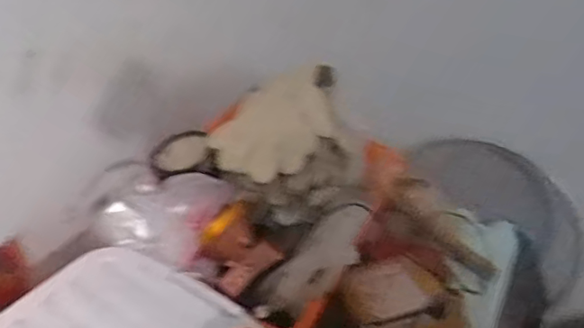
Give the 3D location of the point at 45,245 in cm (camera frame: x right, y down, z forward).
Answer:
(-30.5, 10.1, 71.4)

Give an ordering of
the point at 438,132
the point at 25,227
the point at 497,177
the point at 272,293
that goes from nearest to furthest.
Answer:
1. the point at 272,293
2. the point at 25,227
3. the point at 438,132
4. the point at 497,177

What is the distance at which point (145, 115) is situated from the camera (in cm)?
83.4

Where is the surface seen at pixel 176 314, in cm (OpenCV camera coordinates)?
(-11.3, 14.6, 56.2)

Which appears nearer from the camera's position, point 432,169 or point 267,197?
point 267,197

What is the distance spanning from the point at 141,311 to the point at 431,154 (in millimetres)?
969

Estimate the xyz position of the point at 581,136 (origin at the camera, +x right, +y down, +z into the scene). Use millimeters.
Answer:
(691, -66, 1376)

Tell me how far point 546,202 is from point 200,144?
1.123 metres

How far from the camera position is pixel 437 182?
57.86 inches

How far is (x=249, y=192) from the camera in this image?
673 mm

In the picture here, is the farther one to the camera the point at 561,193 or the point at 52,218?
the point at 561,193

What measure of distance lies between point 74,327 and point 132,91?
1.207 feet

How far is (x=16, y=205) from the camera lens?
69.1 centimetres

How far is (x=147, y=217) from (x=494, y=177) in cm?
105.3

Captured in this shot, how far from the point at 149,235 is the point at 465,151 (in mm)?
940

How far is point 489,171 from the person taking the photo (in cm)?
144.0

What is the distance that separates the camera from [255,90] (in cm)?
80.9

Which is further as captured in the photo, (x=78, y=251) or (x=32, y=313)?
(x=78, y=251)

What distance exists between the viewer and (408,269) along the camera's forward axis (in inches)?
31.64

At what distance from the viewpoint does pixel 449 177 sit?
1457 millimetres

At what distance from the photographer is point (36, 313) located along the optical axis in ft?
1.774

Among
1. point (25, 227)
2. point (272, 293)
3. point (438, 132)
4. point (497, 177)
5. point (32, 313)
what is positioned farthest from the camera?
point (497, 177)

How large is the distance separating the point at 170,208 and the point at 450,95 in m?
0.725
